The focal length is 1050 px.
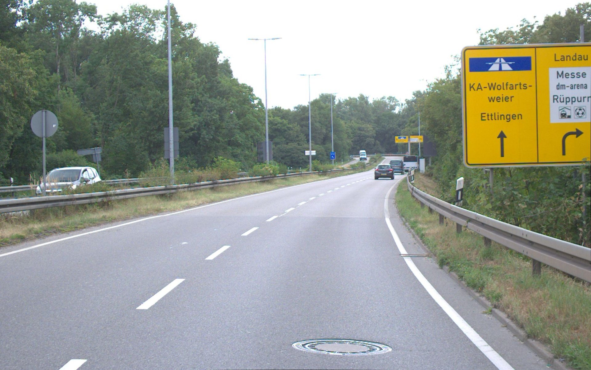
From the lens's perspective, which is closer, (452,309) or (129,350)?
(129,350)

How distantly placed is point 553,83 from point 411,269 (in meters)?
5.31

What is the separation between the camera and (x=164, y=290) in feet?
42.8

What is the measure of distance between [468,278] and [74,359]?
6891 millimetres

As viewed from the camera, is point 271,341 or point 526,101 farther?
point 526,101

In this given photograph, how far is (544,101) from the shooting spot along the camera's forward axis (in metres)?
19.7

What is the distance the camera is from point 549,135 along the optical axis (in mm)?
19698

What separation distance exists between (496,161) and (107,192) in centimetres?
1565

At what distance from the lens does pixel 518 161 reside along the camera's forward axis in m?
19.7

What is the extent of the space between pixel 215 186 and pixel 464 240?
30.6 meters

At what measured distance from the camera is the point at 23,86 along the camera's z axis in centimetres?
6480

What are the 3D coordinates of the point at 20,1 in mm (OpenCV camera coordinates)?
(-18639, -12153, 71912)

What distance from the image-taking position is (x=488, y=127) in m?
19.8

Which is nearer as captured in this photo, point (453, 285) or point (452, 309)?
point (452, 309)

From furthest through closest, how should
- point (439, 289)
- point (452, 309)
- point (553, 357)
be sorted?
point (439, 289), point (452, 309), point (553, 357)

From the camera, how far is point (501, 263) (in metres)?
15.4

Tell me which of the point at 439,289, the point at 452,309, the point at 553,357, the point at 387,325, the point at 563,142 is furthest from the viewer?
the point at 563,142

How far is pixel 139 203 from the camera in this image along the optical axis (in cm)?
3568

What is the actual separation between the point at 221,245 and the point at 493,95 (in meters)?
5.95

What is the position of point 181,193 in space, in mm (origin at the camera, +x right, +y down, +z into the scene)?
(-4545, 472, 42727)

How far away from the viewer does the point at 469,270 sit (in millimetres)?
14357

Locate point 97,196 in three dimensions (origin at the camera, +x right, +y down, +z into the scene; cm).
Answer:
(-580, 44, 3120)

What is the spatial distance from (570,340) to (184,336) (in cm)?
346
